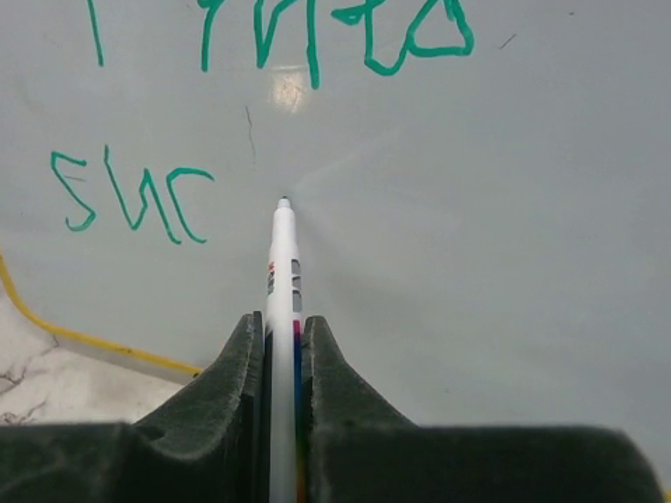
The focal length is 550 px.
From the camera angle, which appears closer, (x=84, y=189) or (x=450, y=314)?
(x=450, y=314)

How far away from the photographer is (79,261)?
0.261 m

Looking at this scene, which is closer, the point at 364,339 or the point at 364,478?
the point at 364,478

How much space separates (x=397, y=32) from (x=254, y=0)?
1.76 inches

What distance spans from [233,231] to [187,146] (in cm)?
3.8

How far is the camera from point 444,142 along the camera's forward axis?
17.2 centimetres

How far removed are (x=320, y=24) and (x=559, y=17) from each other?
0.066 metres

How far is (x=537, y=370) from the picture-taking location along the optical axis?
210mm

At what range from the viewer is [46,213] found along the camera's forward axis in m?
0.249

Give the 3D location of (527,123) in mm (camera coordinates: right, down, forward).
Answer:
(55, -37, 161)

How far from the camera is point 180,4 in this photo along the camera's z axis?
0.173 meters

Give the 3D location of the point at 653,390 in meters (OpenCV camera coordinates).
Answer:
(0.114, 0.050, 0.199)

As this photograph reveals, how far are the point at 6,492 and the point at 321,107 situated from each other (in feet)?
0.523

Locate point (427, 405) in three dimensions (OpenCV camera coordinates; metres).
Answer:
(0.040, 0.067, 0.240)

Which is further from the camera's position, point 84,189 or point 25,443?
point 84,189

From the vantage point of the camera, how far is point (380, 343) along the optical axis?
0.748ft

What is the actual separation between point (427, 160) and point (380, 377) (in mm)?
105

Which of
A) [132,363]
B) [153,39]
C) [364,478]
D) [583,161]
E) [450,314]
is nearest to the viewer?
[364,478]

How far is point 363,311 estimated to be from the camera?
0.726 ft

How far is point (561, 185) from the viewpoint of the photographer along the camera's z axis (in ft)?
0.551

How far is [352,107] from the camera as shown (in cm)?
17.5

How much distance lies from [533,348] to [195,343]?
15.6 cm

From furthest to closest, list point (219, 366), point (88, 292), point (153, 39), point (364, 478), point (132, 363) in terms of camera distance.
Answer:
point (132, 363) → point (88, 292) → point (153, 39) → point (219, 366) → point (364, 478)
